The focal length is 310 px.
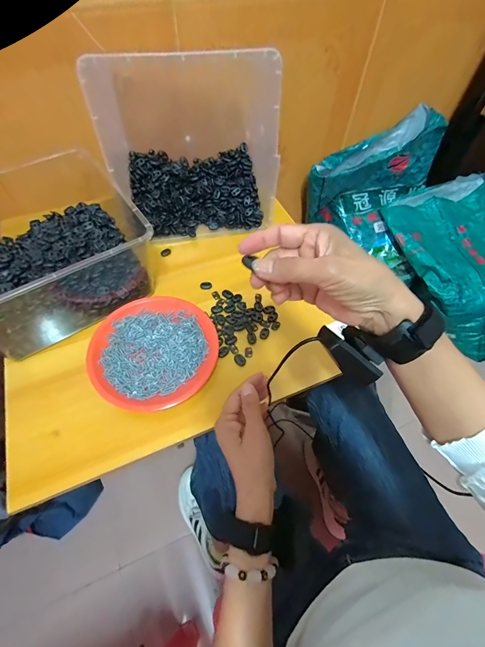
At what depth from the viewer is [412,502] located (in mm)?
451

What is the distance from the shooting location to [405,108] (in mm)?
851

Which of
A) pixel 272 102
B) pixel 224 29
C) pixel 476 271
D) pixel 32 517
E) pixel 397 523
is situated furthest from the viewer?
pixel 476 271

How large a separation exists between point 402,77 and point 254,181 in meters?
0.52

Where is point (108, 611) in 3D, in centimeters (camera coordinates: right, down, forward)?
(-34.3, 73.6, 79.2)

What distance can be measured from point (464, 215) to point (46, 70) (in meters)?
1.16

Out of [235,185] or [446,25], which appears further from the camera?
[446,25]

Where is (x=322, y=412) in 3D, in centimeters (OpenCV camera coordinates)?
(14.3, 16.0, 55.8)

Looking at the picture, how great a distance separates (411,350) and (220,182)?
0.56m

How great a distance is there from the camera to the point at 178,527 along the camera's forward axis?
3.174ft

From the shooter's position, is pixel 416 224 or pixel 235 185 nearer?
pixel 235 185

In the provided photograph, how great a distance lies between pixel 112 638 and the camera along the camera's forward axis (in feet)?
2.52

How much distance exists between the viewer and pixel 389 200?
1.02 metres

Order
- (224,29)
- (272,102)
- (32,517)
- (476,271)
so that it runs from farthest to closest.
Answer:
1. (476,271)
2. (32,517)
3. (224,29)
4. (272,102)

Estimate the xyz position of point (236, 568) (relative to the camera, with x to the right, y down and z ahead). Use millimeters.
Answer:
(-5, 227, 287)

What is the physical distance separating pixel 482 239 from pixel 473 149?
0.904ft

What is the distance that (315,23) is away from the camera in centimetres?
62.0

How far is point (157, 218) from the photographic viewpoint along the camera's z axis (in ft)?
2.07

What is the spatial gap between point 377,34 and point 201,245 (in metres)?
0.62

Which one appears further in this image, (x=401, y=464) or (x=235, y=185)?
(x=235, y=185)

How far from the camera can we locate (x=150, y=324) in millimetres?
517

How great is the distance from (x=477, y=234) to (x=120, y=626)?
1.50 m

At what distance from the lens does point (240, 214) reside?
659 mm
